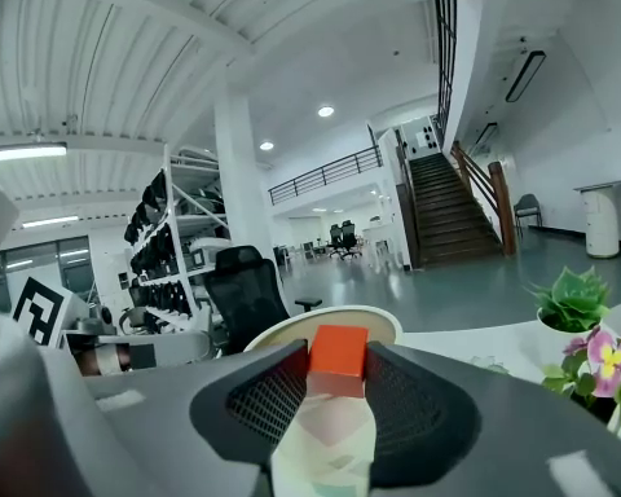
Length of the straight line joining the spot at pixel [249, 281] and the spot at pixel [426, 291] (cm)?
168.8 centimetres
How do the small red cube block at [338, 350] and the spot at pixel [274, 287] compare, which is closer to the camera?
the small red cube block at [338, 350]
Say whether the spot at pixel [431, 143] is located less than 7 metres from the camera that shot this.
yes
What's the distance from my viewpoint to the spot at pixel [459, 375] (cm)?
5.0 centimetres
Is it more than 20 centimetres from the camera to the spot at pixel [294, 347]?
no
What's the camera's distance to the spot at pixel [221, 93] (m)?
1.486 metres
